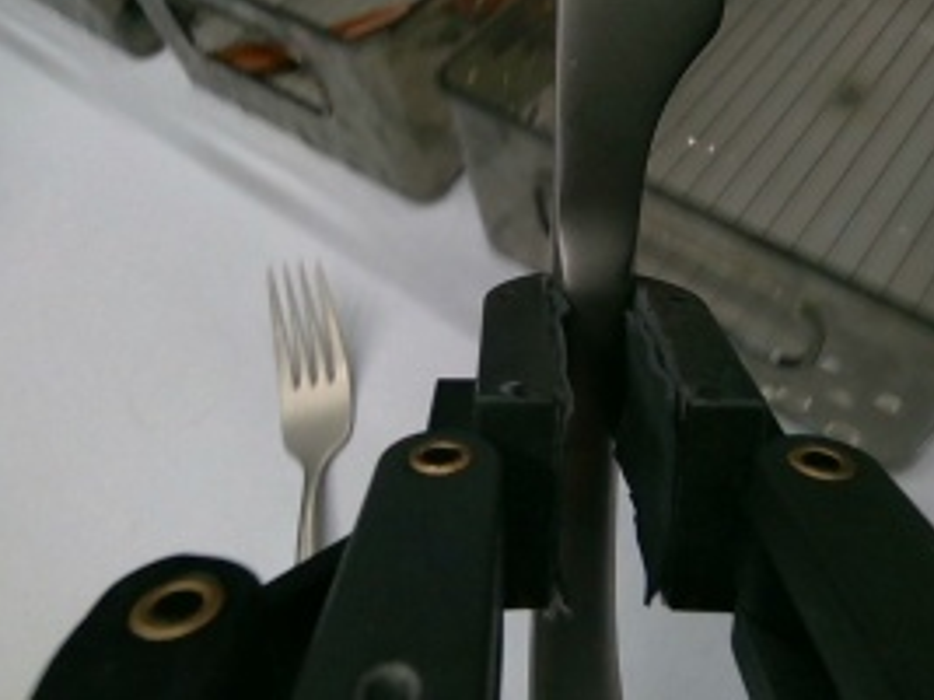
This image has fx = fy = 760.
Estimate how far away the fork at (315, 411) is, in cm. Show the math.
True size ≈ 2.3 cm
Opposite edges: (280, 415), (349, 408)
Apparent size = sqrt((349 - 280)^2 + (415 - 408)^2) = 69 px
Distance = focal length * true size / apparent size = 760 * 2.3 / 69 = 25.3 cm
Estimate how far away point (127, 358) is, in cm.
26.6
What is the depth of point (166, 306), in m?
0.276
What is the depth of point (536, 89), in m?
0.249
